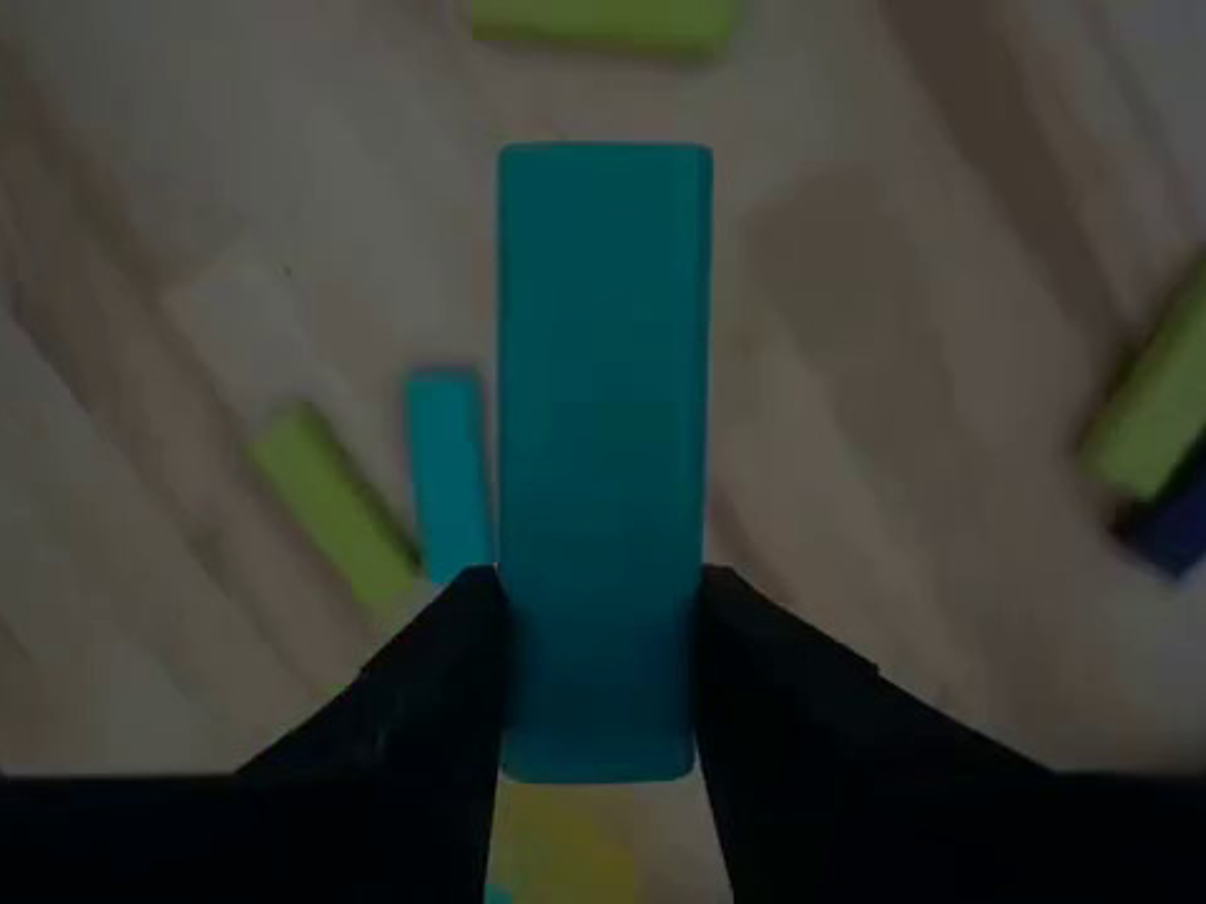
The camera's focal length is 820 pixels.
What length does the cyan block have, in millimeters? Answer in JSON.
=> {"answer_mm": 72}
Checking: how far is the cyan block from my camera right now, in millimeters? Answer in JSON.
=> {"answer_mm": 91}
Judging by the image, how wide do you think the cyan block is, in millimeters? Answer in JSON.
=> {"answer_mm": 23}
